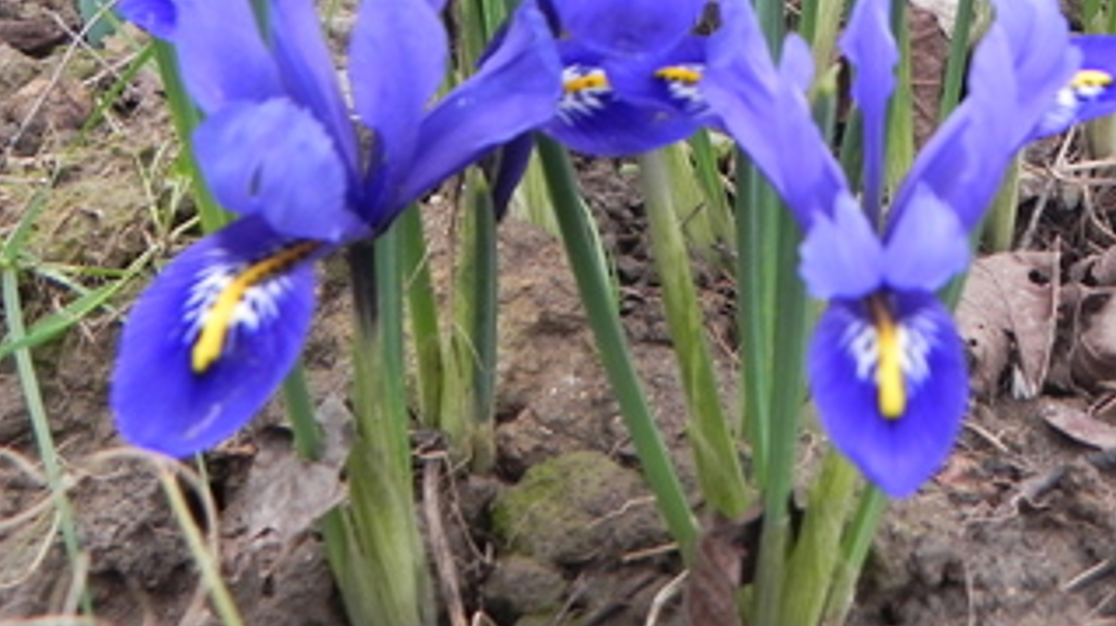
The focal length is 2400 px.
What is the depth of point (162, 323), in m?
0.29
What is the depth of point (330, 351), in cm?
40.9
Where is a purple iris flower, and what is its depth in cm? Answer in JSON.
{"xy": [309, 148], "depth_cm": 28.8}
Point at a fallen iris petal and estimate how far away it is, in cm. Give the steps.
Pixel: (215, 337)
Endpoints: (134, 442), (288, 239)
Apparent span = √((288 − 134)² + (442 − 239)²) = 255 px
Real span ≈ 3.1 cm
Depth = focal length × real span ÷ apparent span = 2400 × 3.1 ÷ 255 = 29.2 cm
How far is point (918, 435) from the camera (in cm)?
28.0
